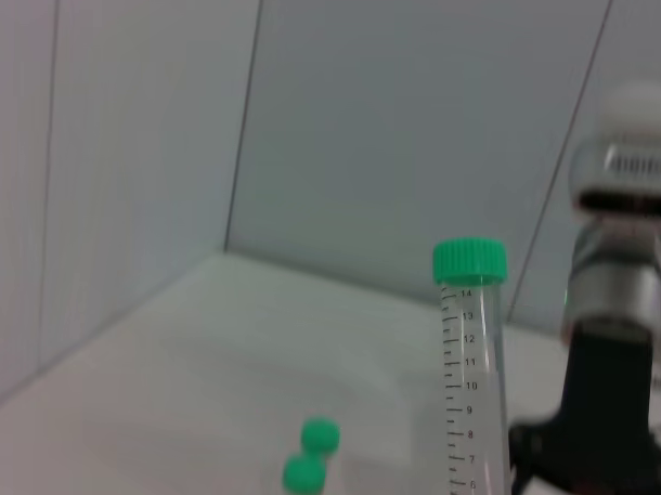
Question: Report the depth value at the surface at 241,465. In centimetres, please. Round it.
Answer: Maybe 49 centimetres.

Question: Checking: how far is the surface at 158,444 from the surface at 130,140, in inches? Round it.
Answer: It comes to 10 inches.

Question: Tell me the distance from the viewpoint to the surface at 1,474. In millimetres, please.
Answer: Looks like 431 millimetres.

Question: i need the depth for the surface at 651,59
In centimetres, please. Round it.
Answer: 72 centimetres from the camera.

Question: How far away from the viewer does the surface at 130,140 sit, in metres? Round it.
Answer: Around 0.57 metres.

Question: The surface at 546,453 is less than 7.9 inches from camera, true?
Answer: Nope

